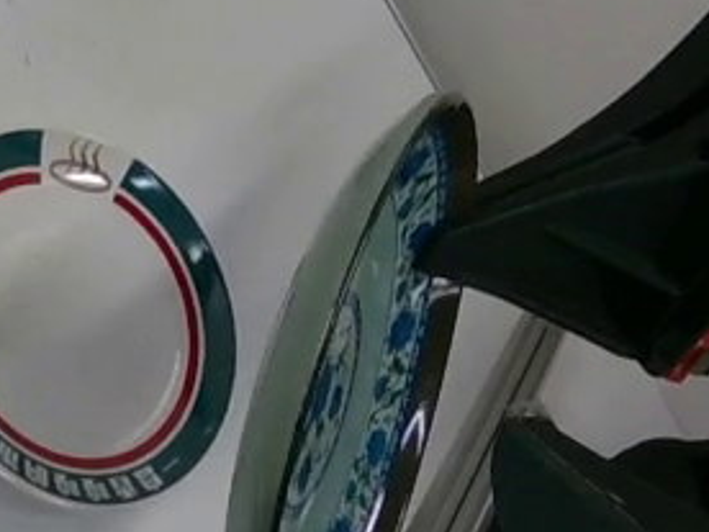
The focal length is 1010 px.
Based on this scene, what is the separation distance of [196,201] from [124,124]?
0.186 ft

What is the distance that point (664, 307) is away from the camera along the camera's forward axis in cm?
30.3

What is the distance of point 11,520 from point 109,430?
0.06 meters

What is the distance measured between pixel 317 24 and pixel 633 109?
16.97 inches

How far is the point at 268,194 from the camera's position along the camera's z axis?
0.59 metres

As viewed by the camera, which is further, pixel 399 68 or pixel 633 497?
pixel 399 68

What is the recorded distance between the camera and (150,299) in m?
0.49

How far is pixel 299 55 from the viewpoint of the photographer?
0.67 meters

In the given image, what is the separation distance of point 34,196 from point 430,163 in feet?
0.86

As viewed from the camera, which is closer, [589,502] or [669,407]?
[589,502]

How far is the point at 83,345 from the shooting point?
1.474ft

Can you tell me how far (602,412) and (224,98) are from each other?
0.44 m

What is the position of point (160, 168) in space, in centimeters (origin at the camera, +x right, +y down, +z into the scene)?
(-10.3, -5.1, 53.0)

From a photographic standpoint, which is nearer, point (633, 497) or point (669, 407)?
point (633, 497)

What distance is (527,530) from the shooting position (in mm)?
131

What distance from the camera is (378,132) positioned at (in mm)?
716

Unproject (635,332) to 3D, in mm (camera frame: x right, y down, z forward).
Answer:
(82, 20, 305)

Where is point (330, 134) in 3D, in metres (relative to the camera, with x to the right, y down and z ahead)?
(-0.017, -0.085, 0.665)

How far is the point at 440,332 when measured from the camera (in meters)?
0.29

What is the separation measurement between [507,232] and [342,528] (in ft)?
0.30

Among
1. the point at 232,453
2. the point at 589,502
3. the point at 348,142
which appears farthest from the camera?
the point at 348,142

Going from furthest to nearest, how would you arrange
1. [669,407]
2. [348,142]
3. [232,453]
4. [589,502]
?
[669,407], [348,142], [232,453], [589,502]

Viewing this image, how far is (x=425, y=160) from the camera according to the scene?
24.0 cm
